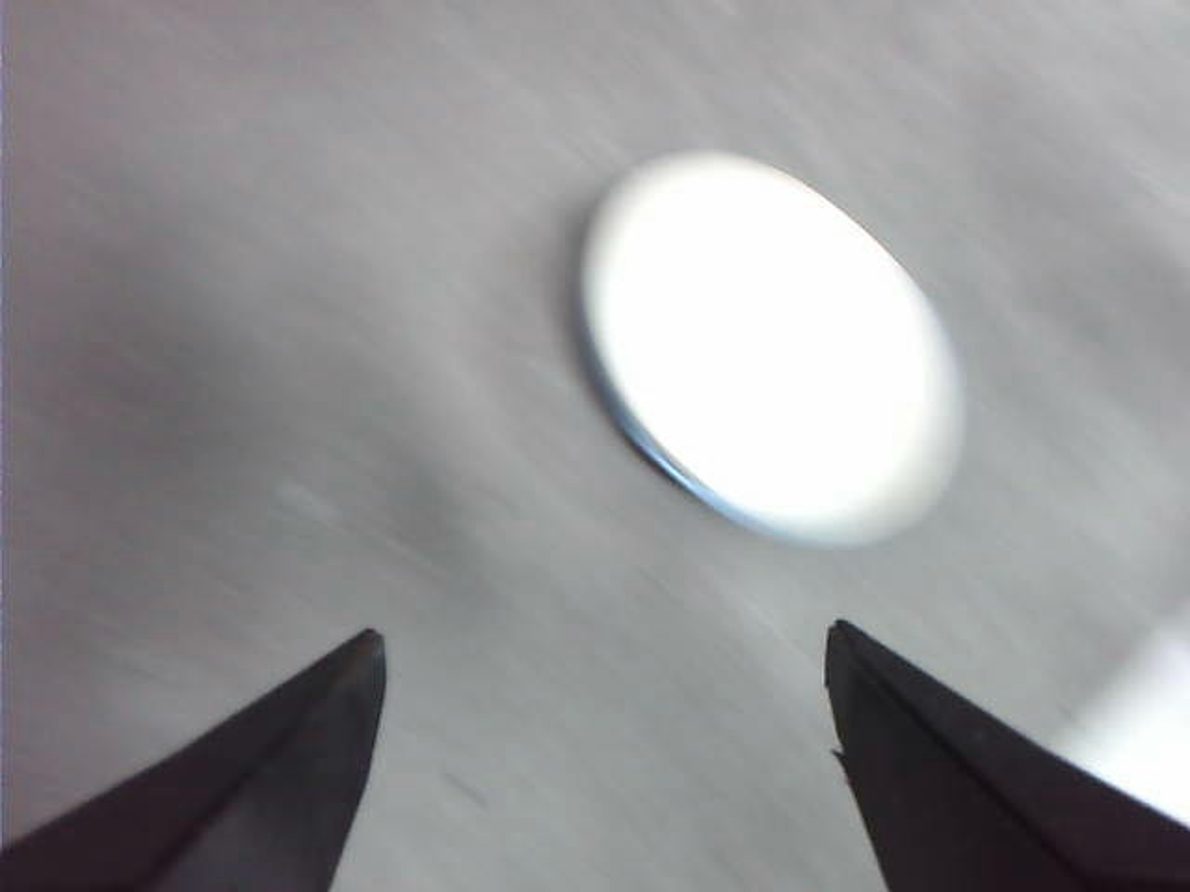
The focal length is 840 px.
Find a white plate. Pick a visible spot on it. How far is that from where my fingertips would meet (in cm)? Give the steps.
Where the fingertips would meet: at (615, 649), depth ≈ 12.3 cm
White plate: at (774, 344), depth ≈ 46.0 cm
Ahead = object depth - fingertip depth = 46.0 - 12.3 = 33.7 cm
Right of the fingertips ≈ 8.9 cm
Down from the fingertips ≈ -8.6 cm
Total distance = √(ahead² + right² + down²) = √(33.7² + 8.9² + (-8.6)²) = 35.9 cm
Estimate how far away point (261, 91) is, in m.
0.415
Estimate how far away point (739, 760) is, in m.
0.376
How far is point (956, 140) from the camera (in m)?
0.578
